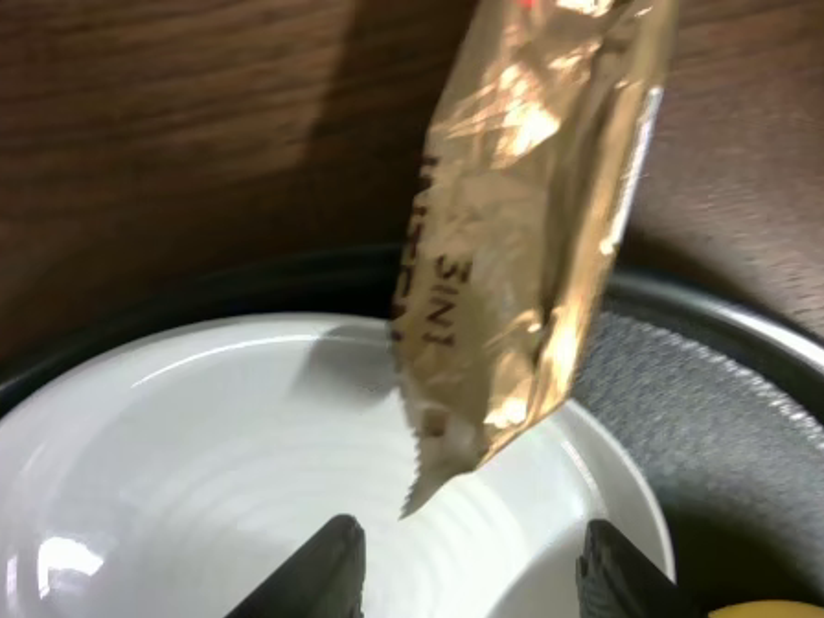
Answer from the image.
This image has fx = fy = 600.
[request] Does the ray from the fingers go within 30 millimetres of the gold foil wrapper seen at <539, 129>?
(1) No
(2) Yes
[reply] (1) No
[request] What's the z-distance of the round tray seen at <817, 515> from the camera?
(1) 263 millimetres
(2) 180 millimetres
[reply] (2) 180 millimetres
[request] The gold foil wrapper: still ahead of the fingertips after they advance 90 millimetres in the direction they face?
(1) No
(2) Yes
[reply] (1) No
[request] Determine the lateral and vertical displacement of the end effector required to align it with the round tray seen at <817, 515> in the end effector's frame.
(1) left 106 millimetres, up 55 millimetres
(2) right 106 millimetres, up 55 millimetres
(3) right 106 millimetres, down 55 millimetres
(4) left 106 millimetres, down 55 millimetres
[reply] (3) right 106 millimetres, down 55 millimetres
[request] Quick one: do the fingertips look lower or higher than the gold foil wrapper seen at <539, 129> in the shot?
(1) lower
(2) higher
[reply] (1) lower
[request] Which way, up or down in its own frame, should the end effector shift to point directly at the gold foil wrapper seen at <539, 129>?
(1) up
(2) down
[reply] (1) up
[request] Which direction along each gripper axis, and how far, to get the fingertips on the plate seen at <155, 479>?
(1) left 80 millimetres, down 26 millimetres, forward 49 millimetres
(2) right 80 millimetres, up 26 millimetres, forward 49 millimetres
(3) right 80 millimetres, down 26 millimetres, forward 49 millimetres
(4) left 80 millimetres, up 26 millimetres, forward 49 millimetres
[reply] (1) left 80 millimetres, down 26 millimetres, forward 49 millimetres
